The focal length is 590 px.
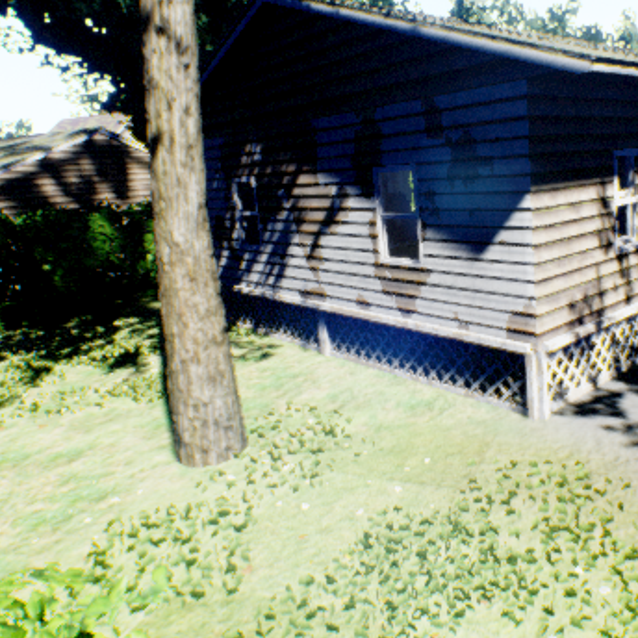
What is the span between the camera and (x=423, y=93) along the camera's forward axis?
8191 millimetres

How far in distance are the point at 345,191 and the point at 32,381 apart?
711cm

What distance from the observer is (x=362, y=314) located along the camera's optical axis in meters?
10.4

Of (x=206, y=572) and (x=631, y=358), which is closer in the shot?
(x=206, y=572)

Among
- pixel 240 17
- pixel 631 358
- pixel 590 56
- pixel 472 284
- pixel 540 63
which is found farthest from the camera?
pixel 240 17

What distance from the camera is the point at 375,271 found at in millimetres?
10037

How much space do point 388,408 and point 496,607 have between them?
428 cm

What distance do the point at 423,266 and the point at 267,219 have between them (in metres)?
4.69

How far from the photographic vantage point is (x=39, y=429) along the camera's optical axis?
1011 cm

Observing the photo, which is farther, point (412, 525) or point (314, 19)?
point (314, 19)

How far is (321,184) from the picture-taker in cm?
1079

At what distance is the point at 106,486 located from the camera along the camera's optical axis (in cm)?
792

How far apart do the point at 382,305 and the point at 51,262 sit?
11.1 meters

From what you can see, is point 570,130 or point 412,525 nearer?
point 412,525

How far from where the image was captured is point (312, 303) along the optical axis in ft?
38.4

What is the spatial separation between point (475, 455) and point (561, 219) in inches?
129

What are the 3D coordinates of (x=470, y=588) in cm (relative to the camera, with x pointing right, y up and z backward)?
(129, -224, -505)

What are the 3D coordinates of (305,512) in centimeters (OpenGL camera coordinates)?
(-9, -201, -662)

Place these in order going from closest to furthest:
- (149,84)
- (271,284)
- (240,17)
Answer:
1. (149,84)
2. (240,17)
3. (271,284)

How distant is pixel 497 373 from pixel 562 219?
10.4 feet

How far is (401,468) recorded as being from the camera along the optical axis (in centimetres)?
719

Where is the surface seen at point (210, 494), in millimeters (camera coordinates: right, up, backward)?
(-1158, -1954, -7337)

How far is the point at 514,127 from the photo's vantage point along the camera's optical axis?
23.0 feet
